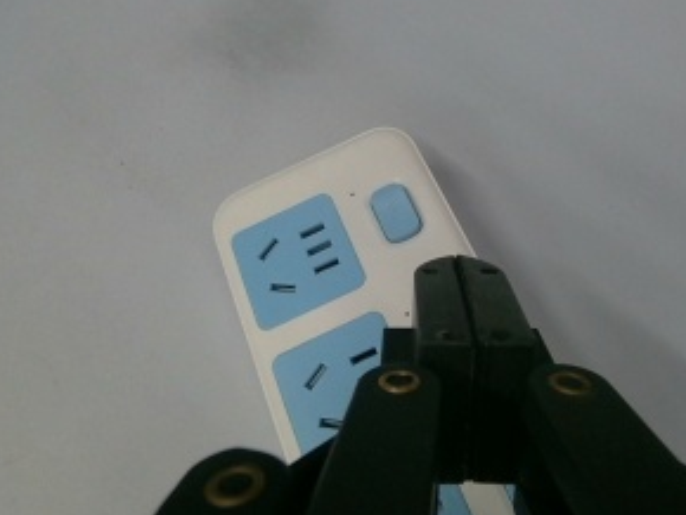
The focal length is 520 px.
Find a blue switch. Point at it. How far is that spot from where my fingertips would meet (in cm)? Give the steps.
Where the fingertips would meet: at (442, 289), depth ≈ 11.2 cm
Blue switch: at (396, 209), depth ≈ 15.3 cm
Forward = object depth - fingertip depth = 15.3 - 11.2 = 4.1 cm
Right of the fingertips ≈ -1.0 cm
Down from the fingertips ≈ -2.2 cm
Distance = √(forward² + right² + down²) = √(4.1² + (-1.0)² + (-2.2)²) = 4.8 cm
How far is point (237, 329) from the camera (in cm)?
17.8
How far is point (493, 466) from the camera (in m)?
0.079
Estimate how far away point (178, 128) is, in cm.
21.3
